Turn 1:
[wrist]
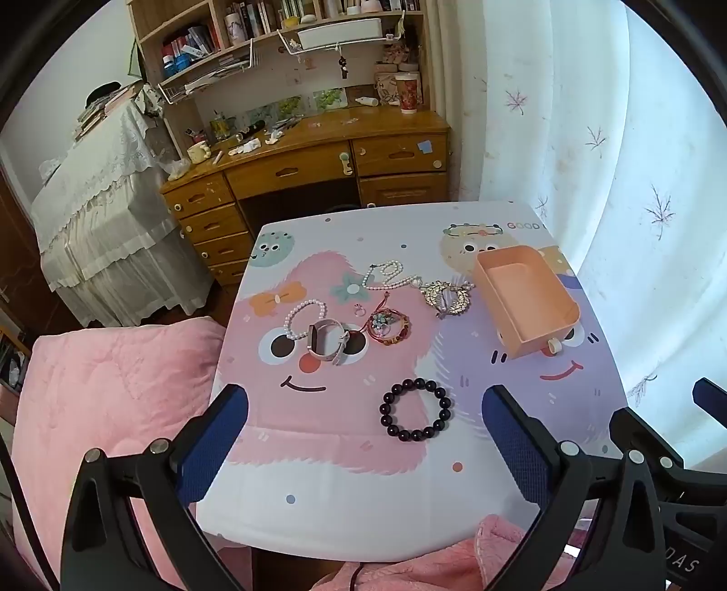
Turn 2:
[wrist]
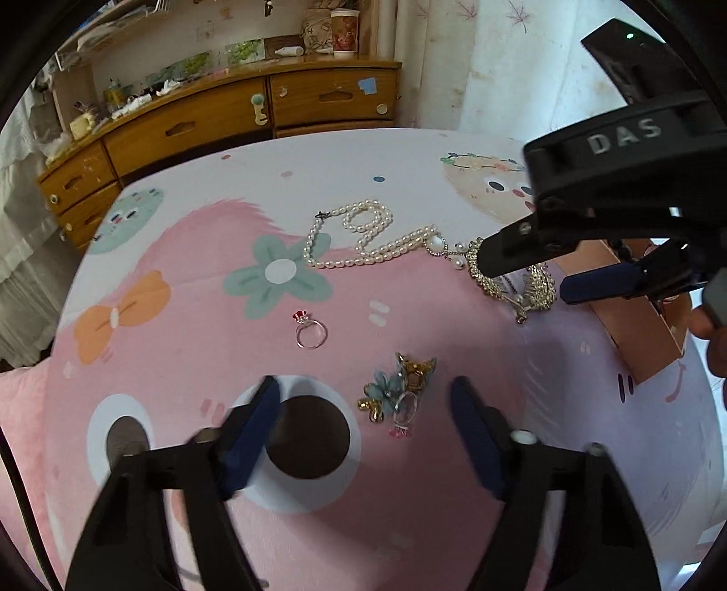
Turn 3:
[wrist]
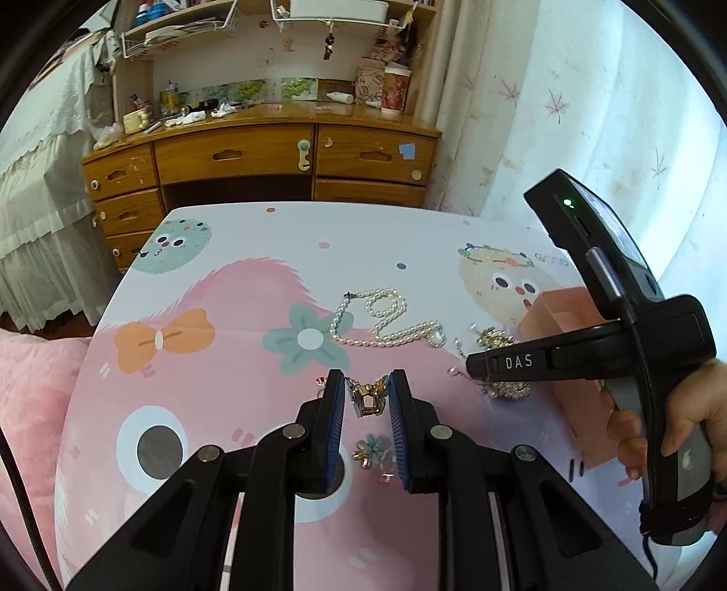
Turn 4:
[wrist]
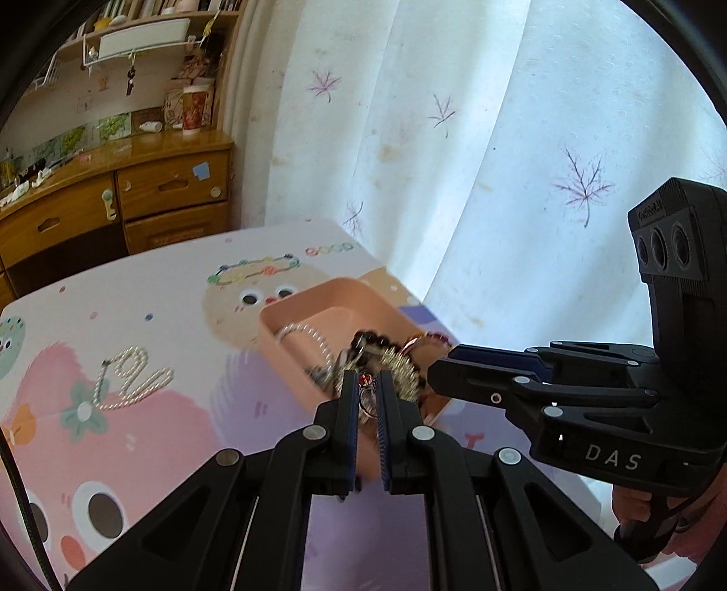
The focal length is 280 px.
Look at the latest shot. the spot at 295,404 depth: 23.6 centimetres
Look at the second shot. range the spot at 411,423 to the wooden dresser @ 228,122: 76.3 centimetres
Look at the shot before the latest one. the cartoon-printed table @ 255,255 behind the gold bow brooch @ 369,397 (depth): 15.2 centimetres
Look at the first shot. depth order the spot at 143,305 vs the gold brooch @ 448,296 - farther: the spot at 143,305
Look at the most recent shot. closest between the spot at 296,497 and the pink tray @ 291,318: the spot at 296,497
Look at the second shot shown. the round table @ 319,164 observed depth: 25.9 centimetres
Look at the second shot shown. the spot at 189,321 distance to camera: 15.1 centimetres
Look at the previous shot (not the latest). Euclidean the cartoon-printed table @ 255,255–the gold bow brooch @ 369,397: 22.0 centimetres
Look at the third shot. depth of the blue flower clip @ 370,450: 16.9 centimetres
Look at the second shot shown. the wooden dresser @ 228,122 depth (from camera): 53.8 centimetres
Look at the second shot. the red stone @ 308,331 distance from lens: 15.1 centimetres
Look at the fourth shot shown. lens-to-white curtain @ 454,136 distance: 31.4 centimetres
